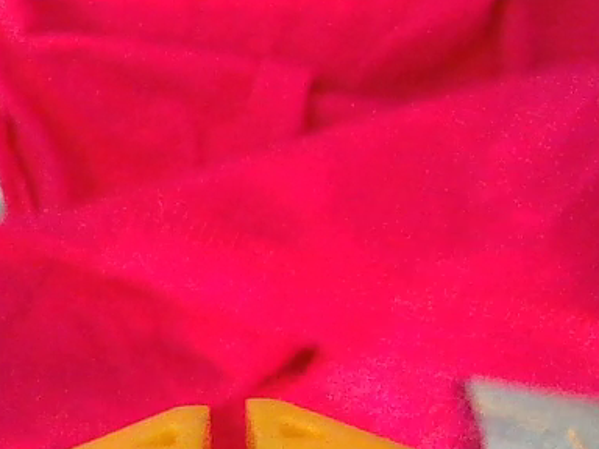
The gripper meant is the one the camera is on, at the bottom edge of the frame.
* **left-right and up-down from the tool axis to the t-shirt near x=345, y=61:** Right: 0.043 m / up: 0.025 m.
